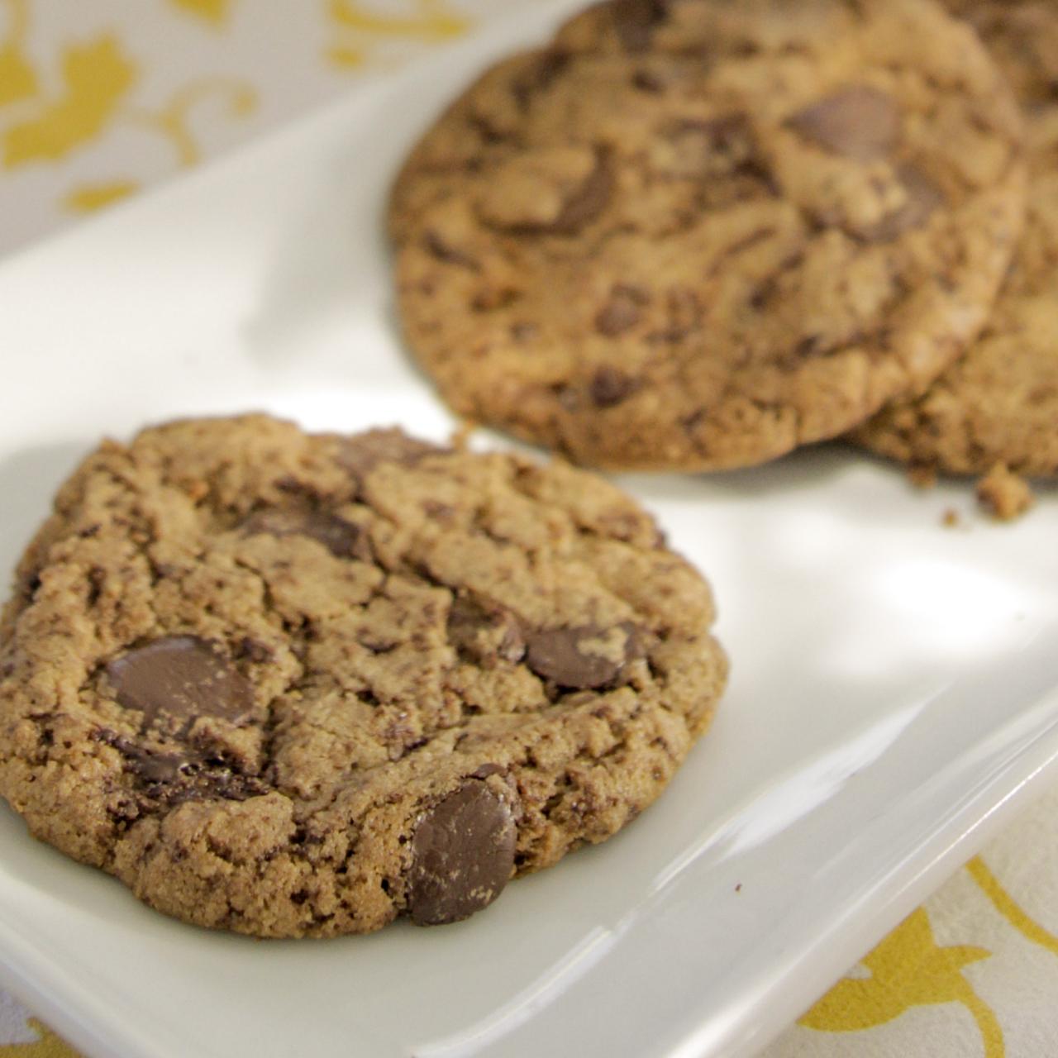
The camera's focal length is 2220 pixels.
the melted chocolate chunk at (182, 774) length: 19 millimeters
depth reading for the melted chocolate chunk at (182, 774): 236 millimeters
